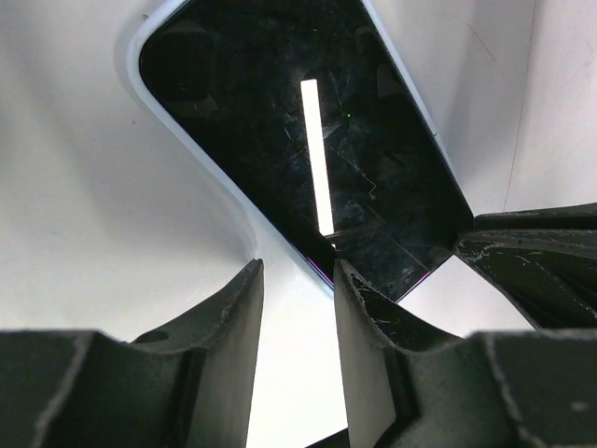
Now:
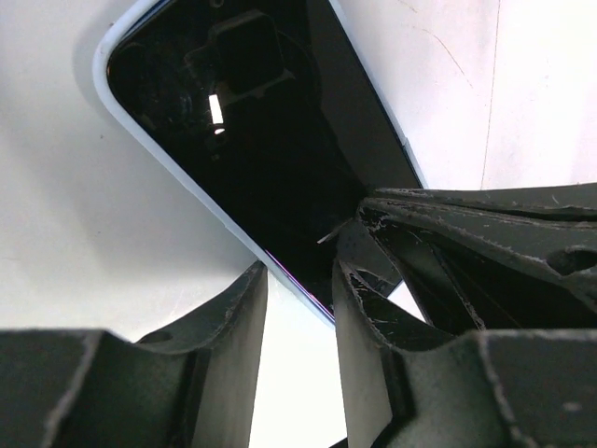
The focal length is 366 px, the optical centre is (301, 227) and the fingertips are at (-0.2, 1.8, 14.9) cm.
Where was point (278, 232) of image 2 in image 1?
[299, 219]
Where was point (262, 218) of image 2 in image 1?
[283, 205]
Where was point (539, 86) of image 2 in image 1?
[579, 73]
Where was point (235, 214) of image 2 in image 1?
[259, 201]
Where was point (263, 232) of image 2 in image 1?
[285, 221]
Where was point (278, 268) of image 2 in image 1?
[298, 253]
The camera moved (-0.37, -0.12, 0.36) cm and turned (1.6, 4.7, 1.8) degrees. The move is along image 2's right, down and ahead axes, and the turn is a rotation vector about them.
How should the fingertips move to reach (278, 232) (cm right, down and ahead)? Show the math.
Match in image 1: (299, 219)
Lens distortion: small
Without the rotation = (299, 219) rotated by (-1.6, -4.7, -1.8) degrees = (269, 230)
Parallax in x = 269 - 278 = -9 px, too small to triangulate
Depth by eye ≈ 14.0 cm
Right of the camera = (x - centre x) × depth / focal length = (278 - 301) × 14.0 / 366 = -0.9 cm
Down from the camera = (y - centre y) × depth / focal length = (232 - 227) × 14.0 / 366 = 0.2 cm
From the fingertips = (right, down, depth) - fingertips = (-0.9, 0.2, 14.0) - (-0.2, 1.8, 14.9) = (-0.7, -1.6, -0.9) cm
Is that point where the fingertips would close? maybe
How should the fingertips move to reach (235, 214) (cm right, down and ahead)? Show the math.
Match in image 1: (259, 201)
Lens distortion: small
Without the rotation = (259, 201) rotated by (-1.6, -4.7, -1.8) degrees = (228, 213)
Parallax in x = 228 - 235 = -7 px, too small to triangulate
Depth by eye ≈ 13.0 cm
Right of the camera = (x - centre x) × depth / focal length = (235 - 301) × 13.0 / 366 = -2.3 cm
Down from the camera = (y - centre y) × depth / focal length = (214 - 227) × 13.0 / 366 = -0.5 cm
From the fingertips = (right, down, depth) - fingertips = (-2.3, -0.5, 13.0) - (-0.2, 1.8, 14.9) = (-2.1, -2.3, -1.9) cm
Is that point where the fingertips would close? no
